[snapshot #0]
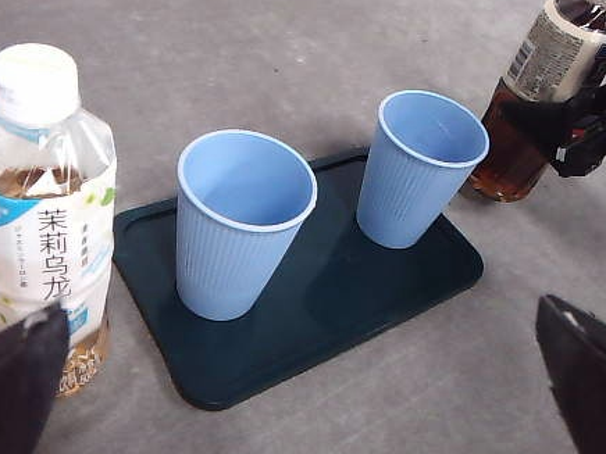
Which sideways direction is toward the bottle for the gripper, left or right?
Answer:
Left
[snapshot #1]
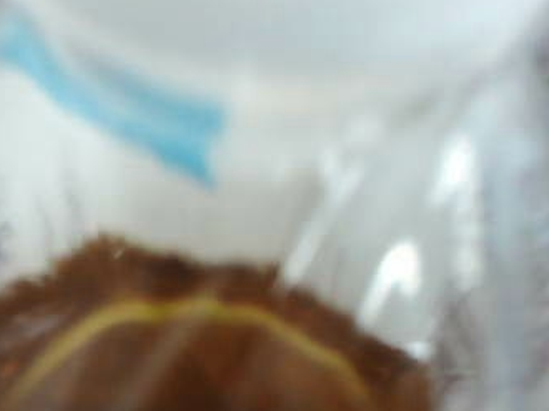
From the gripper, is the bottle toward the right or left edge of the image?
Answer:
Left
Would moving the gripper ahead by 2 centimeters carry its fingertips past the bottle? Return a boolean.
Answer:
False
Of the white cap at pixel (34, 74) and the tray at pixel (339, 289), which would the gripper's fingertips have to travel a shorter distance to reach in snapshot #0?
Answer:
The white cap
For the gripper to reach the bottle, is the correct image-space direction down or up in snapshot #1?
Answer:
Down
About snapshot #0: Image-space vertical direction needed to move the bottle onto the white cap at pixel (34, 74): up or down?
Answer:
Up
